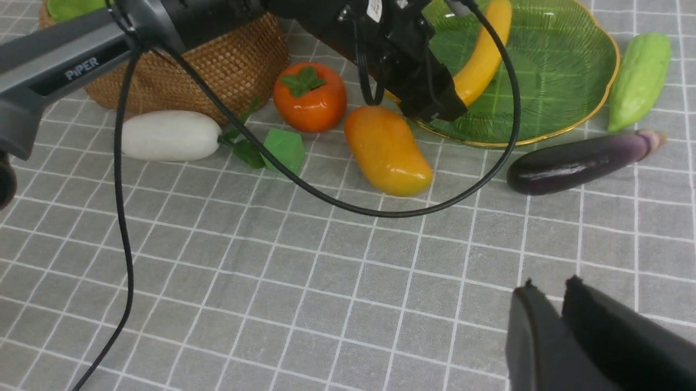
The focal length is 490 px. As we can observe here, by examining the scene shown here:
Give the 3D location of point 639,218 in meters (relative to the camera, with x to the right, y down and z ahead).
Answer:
(0.261, 0.013, 0.461)

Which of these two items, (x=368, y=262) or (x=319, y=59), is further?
(x=319, y=59)

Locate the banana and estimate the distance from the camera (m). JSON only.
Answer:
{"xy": [485, 51], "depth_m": 0.529}

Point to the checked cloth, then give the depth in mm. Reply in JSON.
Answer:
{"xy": [272, 283], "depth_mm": 487}

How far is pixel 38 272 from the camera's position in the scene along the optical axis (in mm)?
540

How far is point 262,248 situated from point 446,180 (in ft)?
0.673

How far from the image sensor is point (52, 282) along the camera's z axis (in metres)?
0.530

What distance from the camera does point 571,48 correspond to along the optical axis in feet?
1.886

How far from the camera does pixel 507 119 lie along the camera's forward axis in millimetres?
546

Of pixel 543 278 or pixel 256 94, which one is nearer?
pixel 543 278

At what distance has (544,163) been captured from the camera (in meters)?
0.468

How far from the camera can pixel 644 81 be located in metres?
0.493

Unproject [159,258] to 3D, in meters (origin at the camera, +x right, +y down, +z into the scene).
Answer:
(-0.211, 0.057, 0.524)

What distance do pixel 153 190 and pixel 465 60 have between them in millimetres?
402

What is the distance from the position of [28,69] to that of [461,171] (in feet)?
1.255

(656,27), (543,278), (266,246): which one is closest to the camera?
(543,278)

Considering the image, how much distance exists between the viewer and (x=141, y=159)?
1.906 ft

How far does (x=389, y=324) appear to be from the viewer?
0.446 metres

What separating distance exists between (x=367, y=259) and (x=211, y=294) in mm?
159
